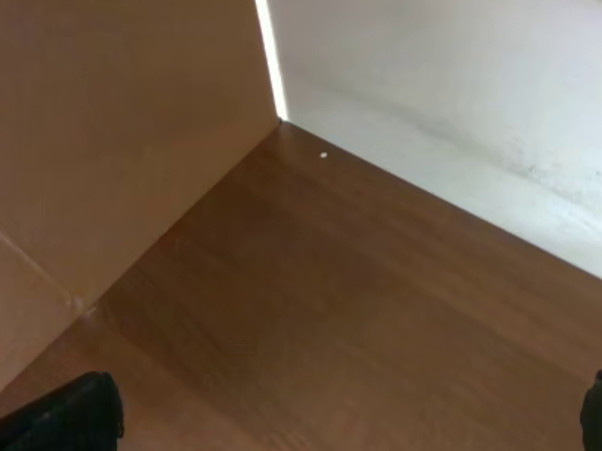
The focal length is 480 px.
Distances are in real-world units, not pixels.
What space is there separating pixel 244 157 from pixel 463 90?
1.254ft

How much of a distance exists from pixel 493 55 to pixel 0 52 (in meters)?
0.476

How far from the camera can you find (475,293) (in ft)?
2.061

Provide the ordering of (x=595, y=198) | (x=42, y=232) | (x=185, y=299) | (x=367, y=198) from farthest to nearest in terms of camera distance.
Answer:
(x=367, y=198), (x=185, y=299), (x=42, y=232), (x=595, y=198)

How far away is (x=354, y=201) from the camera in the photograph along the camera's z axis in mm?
733

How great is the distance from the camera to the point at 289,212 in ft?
2.405

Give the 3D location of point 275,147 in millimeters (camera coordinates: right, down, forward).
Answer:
(-39, -130, 809)

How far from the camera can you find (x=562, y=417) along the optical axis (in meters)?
0.530

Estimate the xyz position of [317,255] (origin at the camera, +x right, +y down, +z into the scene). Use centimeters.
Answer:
(2.5, 4.2, 68.7)

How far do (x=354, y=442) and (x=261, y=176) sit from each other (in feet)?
1.370

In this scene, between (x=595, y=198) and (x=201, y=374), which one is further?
(x=201, y=374)

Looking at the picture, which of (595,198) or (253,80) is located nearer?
(595,198)

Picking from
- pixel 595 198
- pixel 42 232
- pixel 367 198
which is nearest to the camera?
pixel 595 198

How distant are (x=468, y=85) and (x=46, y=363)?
0.619m

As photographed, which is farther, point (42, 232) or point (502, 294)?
point (502, 294)

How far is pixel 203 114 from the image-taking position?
0.692 m

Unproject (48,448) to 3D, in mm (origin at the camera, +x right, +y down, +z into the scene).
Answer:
(-39, 35, 79)

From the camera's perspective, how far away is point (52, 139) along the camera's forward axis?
0.541 metres

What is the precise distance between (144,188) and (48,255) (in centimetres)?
13.9

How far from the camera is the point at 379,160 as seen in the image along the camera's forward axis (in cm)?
75.3

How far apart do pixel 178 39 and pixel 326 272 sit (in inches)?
13.83

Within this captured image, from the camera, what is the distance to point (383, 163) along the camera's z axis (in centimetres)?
75.3

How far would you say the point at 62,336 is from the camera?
65.8 cm
